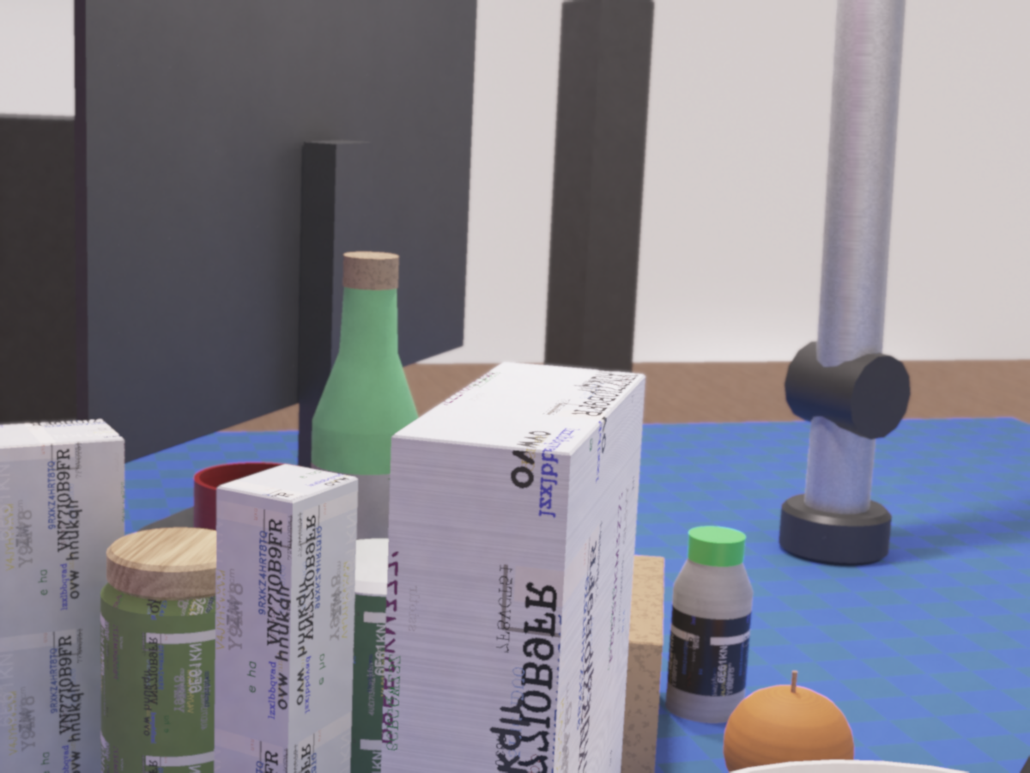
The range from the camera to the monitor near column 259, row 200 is 103 cm.
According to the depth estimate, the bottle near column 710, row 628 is 83 cm from the camera.
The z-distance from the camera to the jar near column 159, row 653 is 65 cm.
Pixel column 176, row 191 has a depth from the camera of 94 cm.
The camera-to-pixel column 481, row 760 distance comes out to 52 cm.
